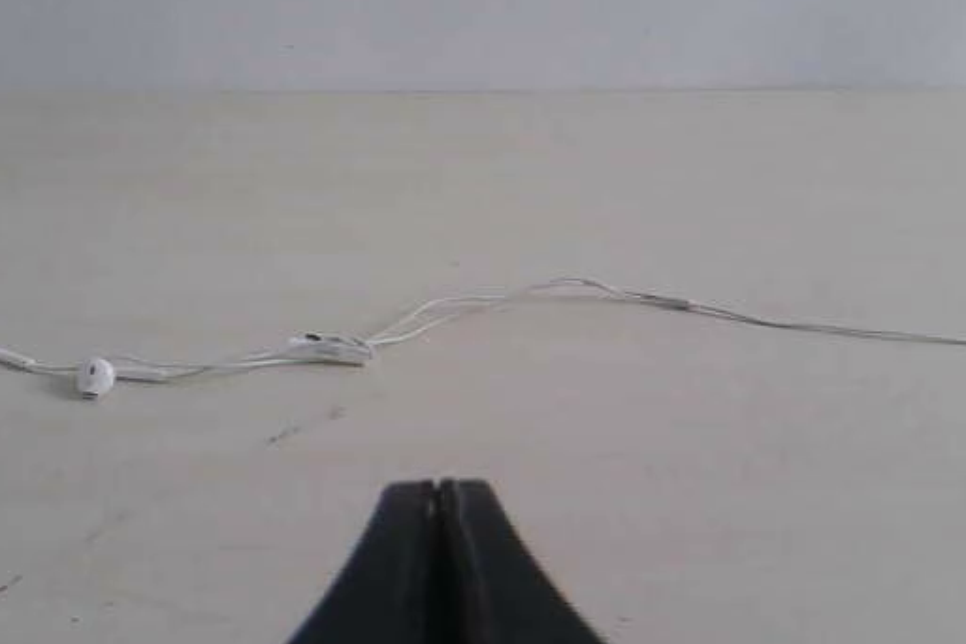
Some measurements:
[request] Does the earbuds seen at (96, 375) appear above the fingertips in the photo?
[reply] Yes.
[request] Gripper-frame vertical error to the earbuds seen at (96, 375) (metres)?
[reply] Down by 0.096 metres.
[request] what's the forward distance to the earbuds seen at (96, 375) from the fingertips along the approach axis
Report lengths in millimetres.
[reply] 259 millimetres.
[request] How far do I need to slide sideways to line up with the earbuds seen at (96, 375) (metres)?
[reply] Left by 0.142 metres.
